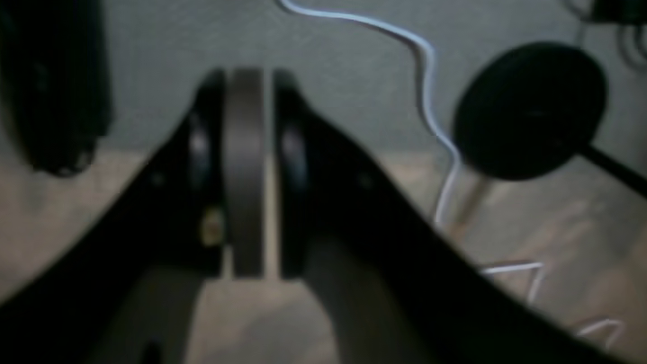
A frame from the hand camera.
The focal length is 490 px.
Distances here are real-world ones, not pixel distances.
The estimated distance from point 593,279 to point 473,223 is 27.9 cm.
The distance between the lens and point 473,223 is 80.5 cm.
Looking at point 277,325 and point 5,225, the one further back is point 277,325.
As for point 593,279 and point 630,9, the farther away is point 593,279.
